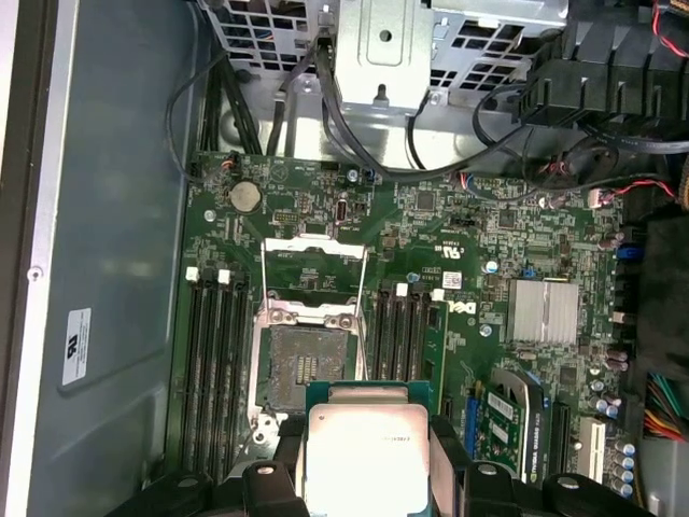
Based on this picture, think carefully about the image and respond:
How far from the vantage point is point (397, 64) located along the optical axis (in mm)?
215

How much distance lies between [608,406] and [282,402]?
223mm

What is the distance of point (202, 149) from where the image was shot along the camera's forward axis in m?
0.302

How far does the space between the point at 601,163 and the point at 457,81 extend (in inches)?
4.59

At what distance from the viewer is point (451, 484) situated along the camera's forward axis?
115 mm

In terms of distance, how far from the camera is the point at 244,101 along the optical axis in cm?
30.1

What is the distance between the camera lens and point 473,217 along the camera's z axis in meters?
0.297

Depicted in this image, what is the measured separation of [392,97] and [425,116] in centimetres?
10.6

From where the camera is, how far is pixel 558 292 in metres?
0.287

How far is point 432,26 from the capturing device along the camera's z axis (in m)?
0.217

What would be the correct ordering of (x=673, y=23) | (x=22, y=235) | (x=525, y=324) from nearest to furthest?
(x=22, y=235) < (x=673, y=23) < (x=525, y=324)

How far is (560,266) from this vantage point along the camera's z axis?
298 millimetres

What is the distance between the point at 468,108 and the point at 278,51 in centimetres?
14.2

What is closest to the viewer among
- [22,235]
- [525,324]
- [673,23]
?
[22,235]

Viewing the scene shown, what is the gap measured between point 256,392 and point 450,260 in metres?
0.159

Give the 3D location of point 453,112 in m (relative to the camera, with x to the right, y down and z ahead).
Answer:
(0.082, -0.110, 0.313)

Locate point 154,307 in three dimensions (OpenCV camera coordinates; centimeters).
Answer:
(-11.2, 2.7, 25.5)

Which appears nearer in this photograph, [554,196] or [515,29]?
[515,29]

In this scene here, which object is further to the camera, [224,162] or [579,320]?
[579,320]

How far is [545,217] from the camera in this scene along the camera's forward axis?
29.9 centimetres

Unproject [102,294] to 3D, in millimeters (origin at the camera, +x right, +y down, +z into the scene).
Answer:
(-108, 14, 192)

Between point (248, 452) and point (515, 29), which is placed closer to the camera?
point (515, 29)

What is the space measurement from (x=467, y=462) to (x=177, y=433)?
9.06 inches
